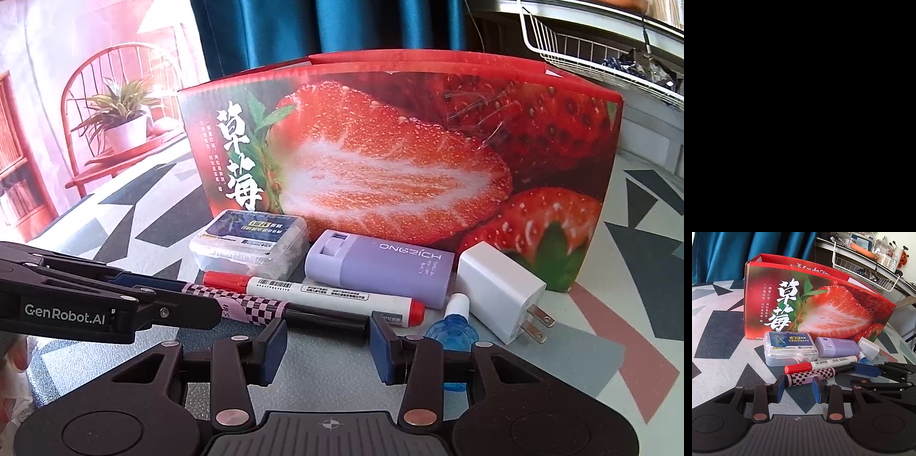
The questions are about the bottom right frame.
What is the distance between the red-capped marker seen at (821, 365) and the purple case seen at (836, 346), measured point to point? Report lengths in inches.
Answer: 2.1
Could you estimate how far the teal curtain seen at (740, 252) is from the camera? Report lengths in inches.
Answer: 13.5
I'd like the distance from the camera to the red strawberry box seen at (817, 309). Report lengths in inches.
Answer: 7.8
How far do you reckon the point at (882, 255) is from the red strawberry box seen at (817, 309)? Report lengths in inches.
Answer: 24.7
